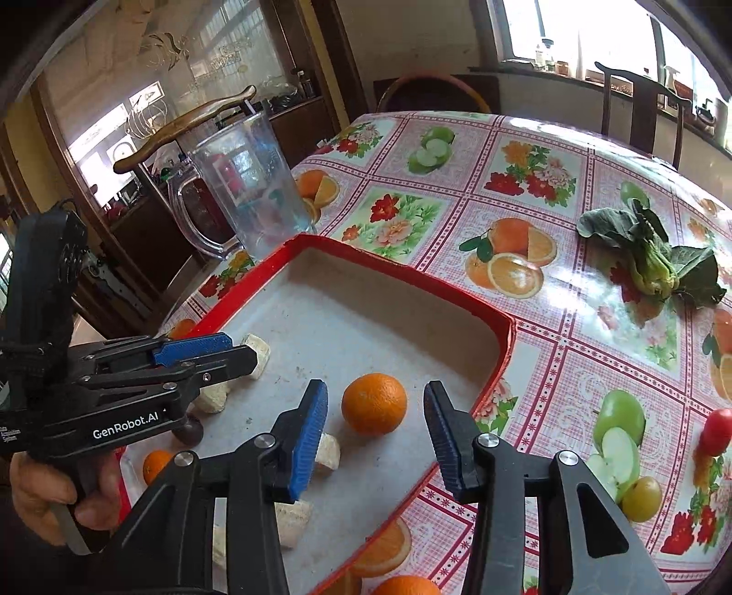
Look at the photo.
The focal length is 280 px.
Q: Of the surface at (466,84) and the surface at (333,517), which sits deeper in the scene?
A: surface at (466,84)
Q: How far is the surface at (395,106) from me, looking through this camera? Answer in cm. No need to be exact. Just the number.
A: 137
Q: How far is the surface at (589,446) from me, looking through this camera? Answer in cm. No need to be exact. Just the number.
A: 11
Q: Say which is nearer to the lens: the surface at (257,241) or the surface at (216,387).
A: surface at (216,387)
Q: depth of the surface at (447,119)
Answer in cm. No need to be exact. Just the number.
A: 30
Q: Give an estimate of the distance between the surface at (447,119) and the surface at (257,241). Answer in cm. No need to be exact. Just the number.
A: 28
